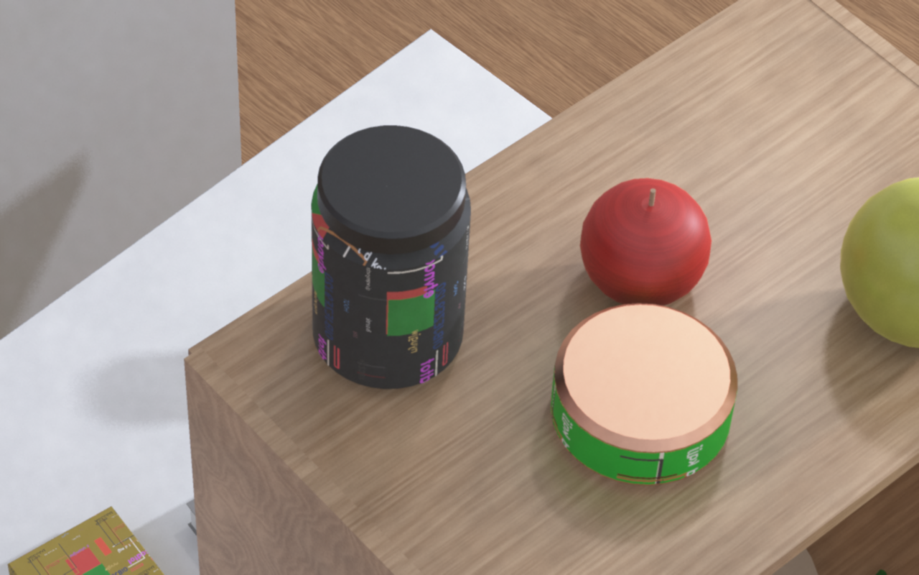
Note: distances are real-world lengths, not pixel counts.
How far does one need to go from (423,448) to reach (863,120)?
0.308 m

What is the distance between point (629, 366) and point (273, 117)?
202.0 cm

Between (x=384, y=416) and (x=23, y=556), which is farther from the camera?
(x=23, y=556)

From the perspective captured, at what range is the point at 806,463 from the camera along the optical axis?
1.262 metres

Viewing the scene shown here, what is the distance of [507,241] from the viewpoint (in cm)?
133.8

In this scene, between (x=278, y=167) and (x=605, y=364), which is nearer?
(x=605, y=364)

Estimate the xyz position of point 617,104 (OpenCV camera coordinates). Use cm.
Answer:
(8.2, -9.4, 139.7)

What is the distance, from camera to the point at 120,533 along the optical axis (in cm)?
179.5

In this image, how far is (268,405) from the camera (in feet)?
4.172

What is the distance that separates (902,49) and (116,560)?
70.89 inches

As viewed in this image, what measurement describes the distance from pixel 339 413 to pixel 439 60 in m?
0.864

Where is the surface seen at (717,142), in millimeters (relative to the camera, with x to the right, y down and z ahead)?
(132, -74, 1383)

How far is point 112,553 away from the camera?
178.5 cm

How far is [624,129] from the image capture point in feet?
4.549

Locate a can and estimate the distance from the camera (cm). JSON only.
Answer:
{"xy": [643, 394], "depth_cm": 124.0}

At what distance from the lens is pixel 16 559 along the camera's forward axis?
1.780 m

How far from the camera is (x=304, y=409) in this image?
1.271m

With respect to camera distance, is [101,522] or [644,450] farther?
[101,522]
